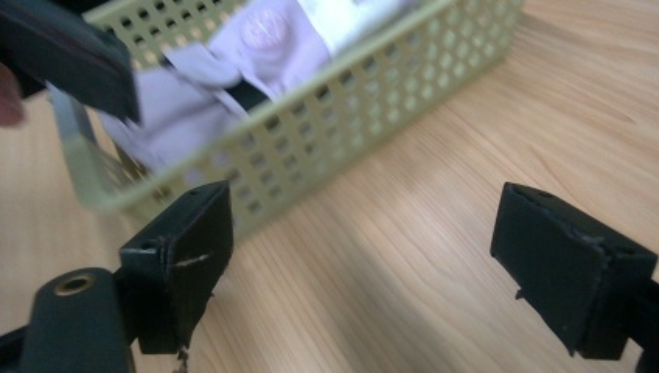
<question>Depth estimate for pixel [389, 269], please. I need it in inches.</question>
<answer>About 7.3 inches</answer>
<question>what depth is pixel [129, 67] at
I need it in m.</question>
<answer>About 0.092 meters</answer>
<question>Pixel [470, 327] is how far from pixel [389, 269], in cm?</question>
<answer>About 4.7 centimeters</answer>
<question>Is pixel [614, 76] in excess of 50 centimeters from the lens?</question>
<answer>No</answer>
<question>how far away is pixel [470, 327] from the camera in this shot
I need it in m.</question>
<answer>About 0.161 meters</answer>
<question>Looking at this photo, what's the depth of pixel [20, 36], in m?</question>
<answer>About 0.091 meters</answer>
